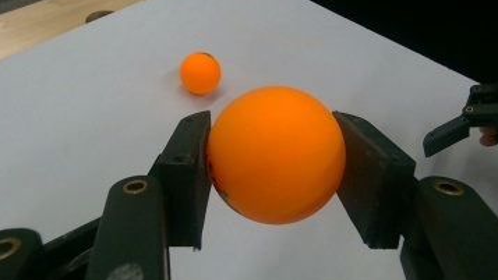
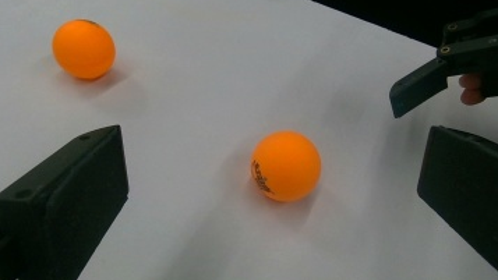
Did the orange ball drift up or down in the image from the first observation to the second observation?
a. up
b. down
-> b.
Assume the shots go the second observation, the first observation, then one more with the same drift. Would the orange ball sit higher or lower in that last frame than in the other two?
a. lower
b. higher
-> b.
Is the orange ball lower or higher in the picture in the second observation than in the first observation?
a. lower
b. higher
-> a.
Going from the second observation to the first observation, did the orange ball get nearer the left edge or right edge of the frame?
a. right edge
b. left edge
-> b.
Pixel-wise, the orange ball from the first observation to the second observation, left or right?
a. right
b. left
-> a.
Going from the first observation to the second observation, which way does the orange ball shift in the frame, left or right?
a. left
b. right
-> b.
